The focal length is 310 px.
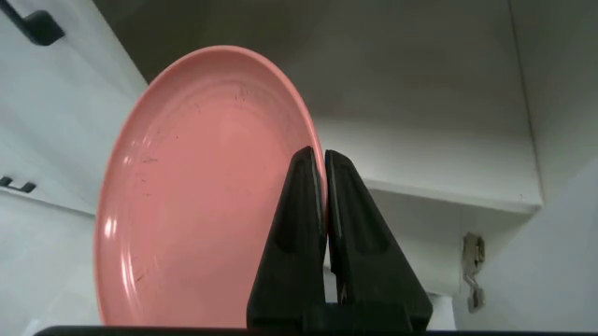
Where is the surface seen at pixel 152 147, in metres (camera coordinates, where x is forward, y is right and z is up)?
(0.195, -0.090, 0.011)

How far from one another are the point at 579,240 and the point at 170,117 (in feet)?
0.974

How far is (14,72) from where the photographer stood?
0.318m

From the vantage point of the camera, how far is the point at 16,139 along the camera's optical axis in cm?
48.0

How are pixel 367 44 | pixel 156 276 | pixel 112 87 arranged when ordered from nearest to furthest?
pixel 156 276 → pixel 112 87 → pixel 367 44

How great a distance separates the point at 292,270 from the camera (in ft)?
0.250

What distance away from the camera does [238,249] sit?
0.153 m

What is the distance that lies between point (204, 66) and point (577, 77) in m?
0.292

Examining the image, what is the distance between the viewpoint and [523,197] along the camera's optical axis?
284 millimetres

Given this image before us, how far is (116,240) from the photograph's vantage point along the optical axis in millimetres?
191

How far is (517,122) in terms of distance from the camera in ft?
1.128

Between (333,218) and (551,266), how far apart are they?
266 millimetres

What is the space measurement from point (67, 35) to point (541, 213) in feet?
1.409

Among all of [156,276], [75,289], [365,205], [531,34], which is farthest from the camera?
[75,289]

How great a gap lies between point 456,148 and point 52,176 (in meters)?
0.685

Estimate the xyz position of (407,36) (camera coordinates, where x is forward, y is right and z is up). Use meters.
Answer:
(0.484, 0.177, 0.202)

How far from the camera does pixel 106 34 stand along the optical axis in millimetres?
250

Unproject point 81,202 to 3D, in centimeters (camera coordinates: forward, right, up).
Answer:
(66.8, -46.4, -8.1)

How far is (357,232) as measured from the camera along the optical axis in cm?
8.6

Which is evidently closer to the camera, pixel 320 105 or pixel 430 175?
pixel 430 175

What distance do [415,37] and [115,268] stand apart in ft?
1.614

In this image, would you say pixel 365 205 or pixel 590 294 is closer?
pixel 365 205

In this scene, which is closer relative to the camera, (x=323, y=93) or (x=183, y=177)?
(x=183, y=177)
